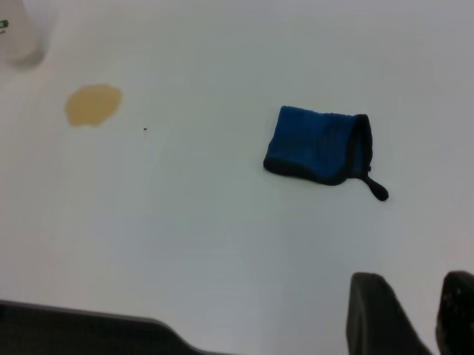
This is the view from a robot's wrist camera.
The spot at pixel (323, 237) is 0.0 centimetres above the table.
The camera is 47.0 centimetres above the table.
